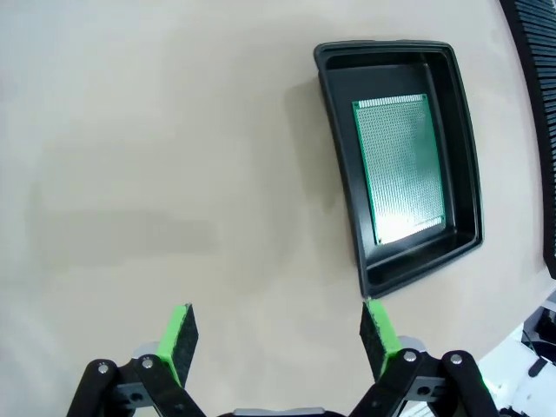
[request] How far away does point 227,161 sit from the point where this was shot?
[reply] Roughly 21.6 centimeters
[request] For point 332,176 and point 82,161, whose distance to the camera is larger?
[reply] Point 332,176
[request] how much further back is point 320,339 compared to point 88,398
[reply] Roughly 18.3 centimeters
[request] Distance of point 436,203 from the lens?
[reply] Roughly 26.5 centimeters
[request] Tell me if point 346,301 is beyond 20 centimeters from the camera. Answer yes or no.
[reply] Yes
